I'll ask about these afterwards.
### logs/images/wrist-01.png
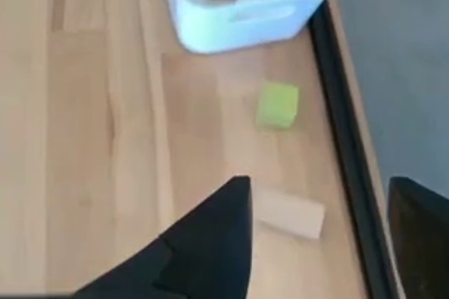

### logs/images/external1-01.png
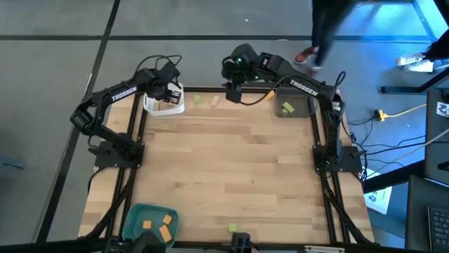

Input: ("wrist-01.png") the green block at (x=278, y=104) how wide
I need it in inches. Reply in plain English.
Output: About 1.3 in across.
